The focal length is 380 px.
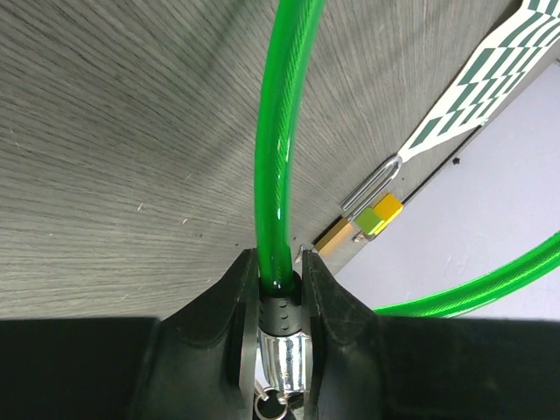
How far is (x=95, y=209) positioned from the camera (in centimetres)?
13.3

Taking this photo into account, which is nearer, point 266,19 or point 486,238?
point 266,19

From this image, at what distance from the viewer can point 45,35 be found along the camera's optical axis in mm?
82

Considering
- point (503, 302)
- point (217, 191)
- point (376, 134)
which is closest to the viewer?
point (217, 191)

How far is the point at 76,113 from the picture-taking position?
100 mm

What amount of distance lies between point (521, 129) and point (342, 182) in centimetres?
58.3

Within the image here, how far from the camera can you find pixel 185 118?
0.131 metres

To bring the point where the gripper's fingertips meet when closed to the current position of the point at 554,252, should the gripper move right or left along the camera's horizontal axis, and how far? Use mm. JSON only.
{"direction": "right", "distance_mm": 117}

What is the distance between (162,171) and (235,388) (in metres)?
0.096

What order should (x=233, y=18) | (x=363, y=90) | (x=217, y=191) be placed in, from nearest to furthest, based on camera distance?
(x=233, y=18) < (x=217, y=191) < (x=363, y=90)

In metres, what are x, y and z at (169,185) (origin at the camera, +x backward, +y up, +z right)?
(-0.152, 0.010, -0.044)

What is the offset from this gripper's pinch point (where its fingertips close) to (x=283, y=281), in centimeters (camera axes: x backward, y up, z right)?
(1.7, -0.6, 0.3)

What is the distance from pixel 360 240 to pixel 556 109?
467mm

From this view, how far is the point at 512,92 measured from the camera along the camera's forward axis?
0.596 metres

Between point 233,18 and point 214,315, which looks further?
point 233,18

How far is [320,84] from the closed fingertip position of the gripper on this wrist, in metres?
0.085

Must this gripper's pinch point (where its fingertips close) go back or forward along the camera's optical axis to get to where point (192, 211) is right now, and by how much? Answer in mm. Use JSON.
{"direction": "forward", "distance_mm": 32}

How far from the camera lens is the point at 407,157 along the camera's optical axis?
407 millimetres

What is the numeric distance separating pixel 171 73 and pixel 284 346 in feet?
0.337

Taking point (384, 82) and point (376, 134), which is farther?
point (376, 134)

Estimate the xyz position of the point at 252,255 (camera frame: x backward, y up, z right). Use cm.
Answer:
(-13.1, -1.6, -0.9)

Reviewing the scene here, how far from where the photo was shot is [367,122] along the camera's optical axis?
0.256 meters

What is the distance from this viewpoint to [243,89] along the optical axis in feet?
0.463

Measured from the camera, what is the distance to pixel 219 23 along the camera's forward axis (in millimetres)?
111

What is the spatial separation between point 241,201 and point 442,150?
443mm

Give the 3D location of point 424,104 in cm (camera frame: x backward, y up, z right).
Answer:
(-32.0, 9.0, 12.4)

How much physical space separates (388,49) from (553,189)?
2.181 feet
